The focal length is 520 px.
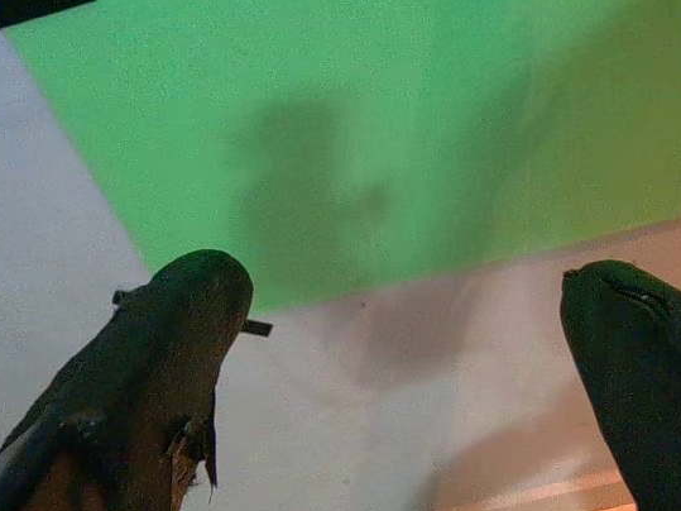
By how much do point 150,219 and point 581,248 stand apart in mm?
338

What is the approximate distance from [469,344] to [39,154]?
1.248 feet

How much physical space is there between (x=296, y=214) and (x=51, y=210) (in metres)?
0.157

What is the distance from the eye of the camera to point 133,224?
13.55 inches

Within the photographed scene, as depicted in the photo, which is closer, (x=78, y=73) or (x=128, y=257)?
(x=78, y=73)

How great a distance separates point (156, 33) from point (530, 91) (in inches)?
8.84

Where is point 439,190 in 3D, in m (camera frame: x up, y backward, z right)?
(0.046, -0.361, 0.070)

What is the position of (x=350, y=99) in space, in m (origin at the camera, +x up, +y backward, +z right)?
(0.094, -0.307, 0.006)

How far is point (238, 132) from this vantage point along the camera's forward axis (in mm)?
311

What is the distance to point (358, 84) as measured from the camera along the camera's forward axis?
0.301 metres

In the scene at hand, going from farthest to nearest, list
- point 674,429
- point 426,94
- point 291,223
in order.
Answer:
point 291,223 > point 426,94 > point 674,429

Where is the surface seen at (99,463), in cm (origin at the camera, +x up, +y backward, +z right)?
(-2.4, -6.0, -2.8)

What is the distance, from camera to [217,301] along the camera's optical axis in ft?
0.294

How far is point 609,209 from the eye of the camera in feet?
1.298

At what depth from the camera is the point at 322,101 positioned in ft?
1.002

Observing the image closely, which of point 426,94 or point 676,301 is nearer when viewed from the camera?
point 676,301

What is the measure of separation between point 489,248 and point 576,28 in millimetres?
171

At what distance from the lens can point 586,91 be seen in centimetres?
32.4

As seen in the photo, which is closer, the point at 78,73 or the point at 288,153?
the point at 78,73

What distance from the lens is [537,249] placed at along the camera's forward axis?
41.4cm

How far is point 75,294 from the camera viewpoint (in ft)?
1.242

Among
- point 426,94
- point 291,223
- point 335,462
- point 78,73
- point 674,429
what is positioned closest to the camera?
point 674,429

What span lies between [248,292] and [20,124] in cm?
25.5
